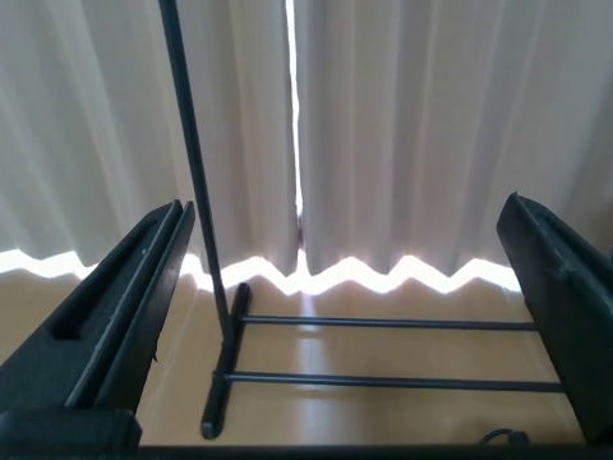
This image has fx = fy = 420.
1. Would the spot at x=111, y=207 be farther from the viewpoint than the spot at x=314, y=30? Yes or no?
Yes.
2. Would the spot at x=26, y=152 be farther from the viewpoint than the spot at x=110, y=31? Yes or no?
Yes.
3. Would the spot at x=187, y=432 be farther from the viewpoint than the spot at x=68, y=180? Yes or no?
No.
4. So how far away from us is the spot at x=584, y=23 in this picture? A rough figure will do.
Around 74 cm.
